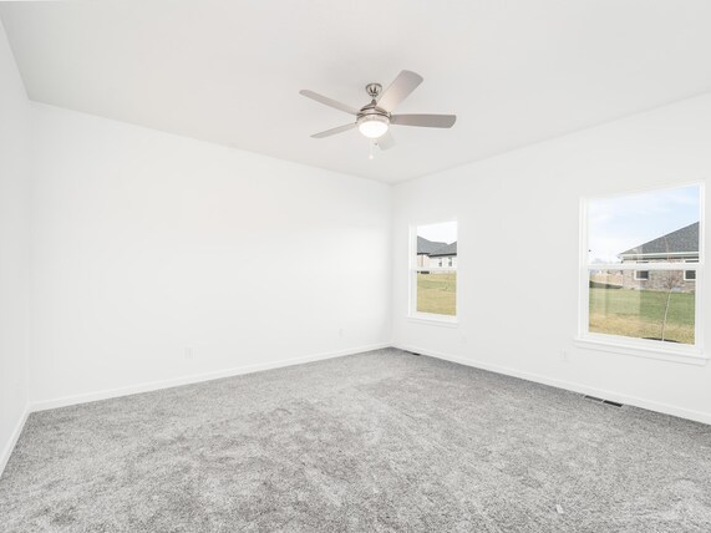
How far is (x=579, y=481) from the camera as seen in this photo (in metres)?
2.14

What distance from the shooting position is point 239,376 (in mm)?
4106

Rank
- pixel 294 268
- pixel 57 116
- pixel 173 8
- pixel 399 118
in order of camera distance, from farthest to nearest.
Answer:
pixel 294 268 → pixel 57 116 → pixel 399 118 → pixel 173 8

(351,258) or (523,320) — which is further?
(351,258)

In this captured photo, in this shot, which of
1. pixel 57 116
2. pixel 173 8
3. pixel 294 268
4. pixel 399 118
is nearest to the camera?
pixel 173 8

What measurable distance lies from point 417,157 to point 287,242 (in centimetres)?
199

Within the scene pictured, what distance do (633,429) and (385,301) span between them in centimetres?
346

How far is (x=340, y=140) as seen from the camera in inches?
154

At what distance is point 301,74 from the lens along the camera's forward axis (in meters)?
2.63

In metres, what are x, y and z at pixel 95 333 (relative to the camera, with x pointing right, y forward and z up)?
(-2.46, 3.31, -0.63)

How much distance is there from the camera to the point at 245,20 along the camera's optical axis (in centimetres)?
209

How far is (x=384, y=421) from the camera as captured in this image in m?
2.94

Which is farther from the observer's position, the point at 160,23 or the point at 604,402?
the point at 604,402

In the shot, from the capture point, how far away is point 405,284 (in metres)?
5.67

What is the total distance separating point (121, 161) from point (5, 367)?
6.75 ft

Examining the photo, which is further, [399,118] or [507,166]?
[507,166]

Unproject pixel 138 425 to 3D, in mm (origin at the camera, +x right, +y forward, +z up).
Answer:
(-1719, 2788, -1256)

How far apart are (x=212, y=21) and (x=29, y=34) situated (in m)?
1.21

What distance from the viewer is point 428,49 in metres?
2.35

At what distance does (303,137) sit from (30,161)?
7.97 feet

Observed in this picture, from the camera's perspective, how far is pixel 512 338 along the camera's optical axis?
4.28m

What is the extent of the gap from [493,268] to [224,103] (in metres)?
3.50

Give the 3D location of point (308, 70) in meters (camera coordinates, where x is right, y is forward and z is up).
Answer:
(-0.35, 2.58, 1.42)
